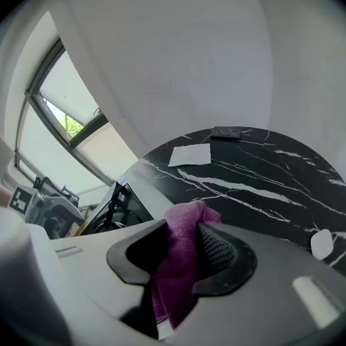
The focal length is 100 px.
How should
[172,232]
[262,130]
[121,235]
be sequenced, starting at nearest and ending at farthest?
[121,235] < [172,232] < [262,130]

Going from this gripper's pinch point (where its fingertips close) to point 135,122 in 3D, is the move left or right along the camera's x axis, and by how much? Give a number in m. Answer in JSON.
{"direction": "left", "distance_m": 0.225}

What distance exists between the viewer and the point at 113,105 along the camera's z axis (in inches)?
18.09

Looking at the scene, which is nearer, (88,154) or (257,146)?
(257,146)

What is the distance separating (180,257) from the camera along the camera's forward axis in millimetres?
79

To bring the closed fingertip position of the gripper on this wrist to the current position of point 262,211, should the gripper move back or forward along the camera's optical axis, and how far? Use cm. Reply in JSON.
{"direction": "forward", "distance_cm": 3.3}

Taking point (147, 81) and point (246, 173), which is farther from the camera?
point (147, 81)

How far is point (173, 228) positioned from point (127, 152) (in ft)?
3.961

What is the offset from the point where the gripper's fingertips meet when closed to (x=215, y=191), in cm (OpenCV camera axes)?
(8.8, -1.0, 9.6)

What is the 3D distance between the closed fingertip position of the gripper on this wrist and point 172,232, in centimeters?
1.9

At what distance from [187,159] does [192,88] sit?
41.1 cm

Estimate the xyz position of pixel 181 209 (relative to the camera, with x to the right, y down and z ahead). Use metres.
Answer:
(0.008, 0.038, 0.101)

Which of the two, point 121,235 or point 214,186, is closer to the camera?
point 121,235

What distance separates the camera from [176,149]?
345mm

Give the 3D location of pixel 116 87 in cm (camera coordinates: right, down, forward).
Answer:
(-29.4, -42.8, 38.9)

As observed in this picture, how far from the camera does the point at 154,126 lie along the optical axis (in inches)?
22.42

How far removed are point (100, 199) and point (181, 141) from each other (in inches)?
65.52

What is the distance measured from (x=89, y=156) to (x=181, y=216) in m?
1.540

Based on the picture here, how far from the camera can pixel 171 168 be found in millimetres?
301

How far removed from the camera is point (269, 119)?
0.497 m

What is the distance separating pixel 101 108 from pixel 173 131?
1.480 ft

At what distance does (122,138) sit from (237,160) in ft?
2.163

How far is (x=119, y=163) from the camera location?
4.119 feet

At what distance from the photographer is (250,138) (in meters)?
0.256

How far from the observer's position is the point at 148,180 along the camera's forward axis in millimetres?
301

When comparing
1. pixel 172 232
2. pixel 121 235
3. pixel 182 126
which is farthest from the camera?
pixel 182 126

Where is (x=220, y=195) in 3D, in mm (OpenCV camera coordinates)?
(98, 48, 195)
